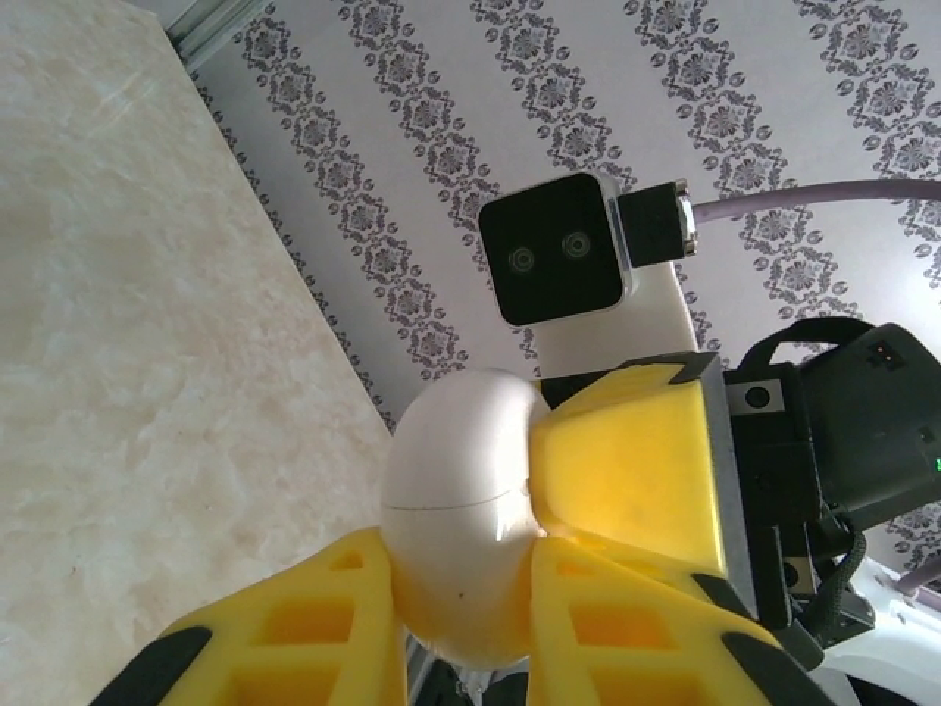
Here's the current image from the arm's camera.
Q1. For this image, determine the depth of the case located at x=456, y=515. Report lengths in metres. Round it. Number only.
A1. 0.08

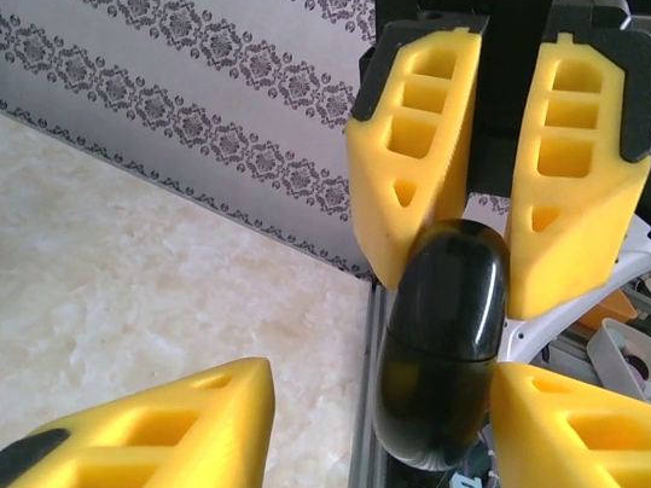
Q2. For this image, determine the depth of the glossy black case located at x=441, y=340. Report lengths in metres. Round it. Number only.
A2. 0.08

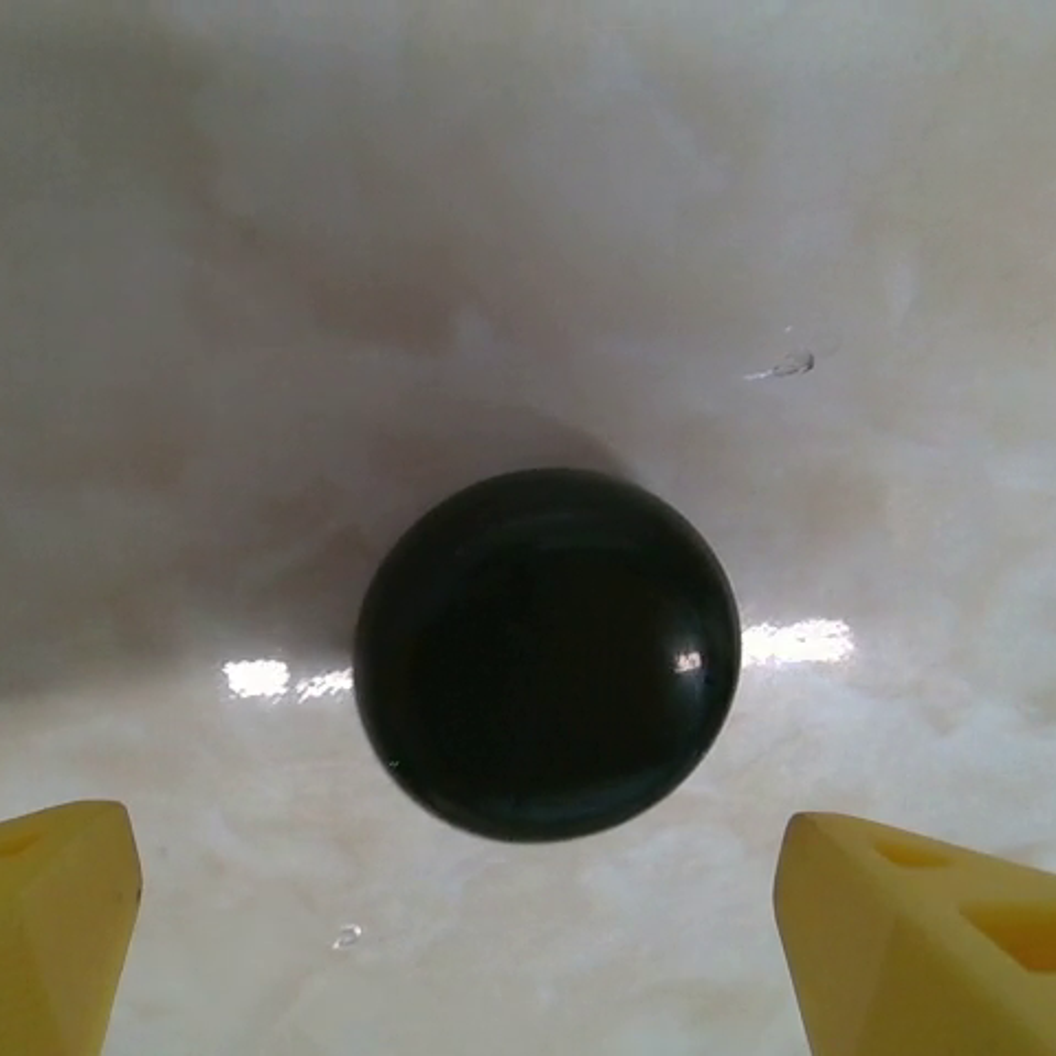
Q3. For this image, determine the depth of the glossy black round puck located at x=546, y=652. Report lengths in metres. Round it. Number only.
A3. 0.10

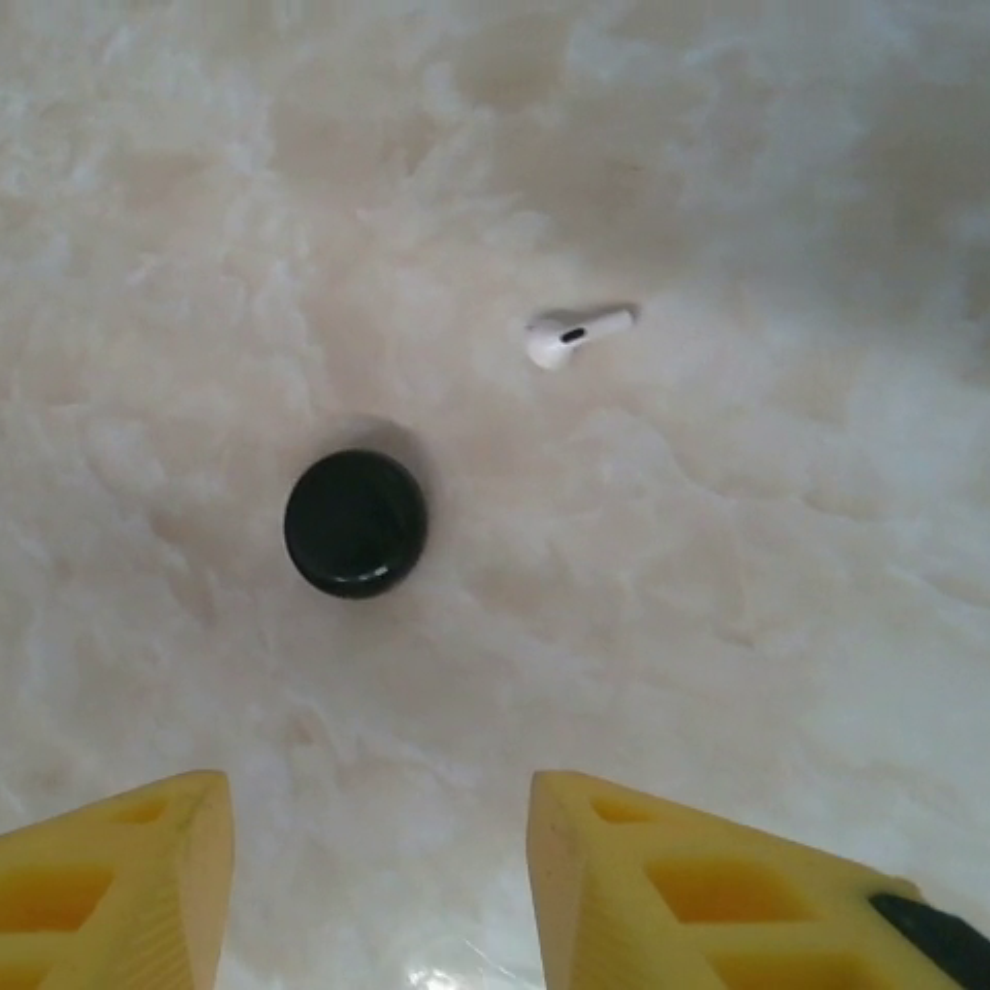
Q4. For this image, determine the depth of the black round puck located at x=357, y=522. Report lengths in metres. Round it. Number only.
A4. 0.26

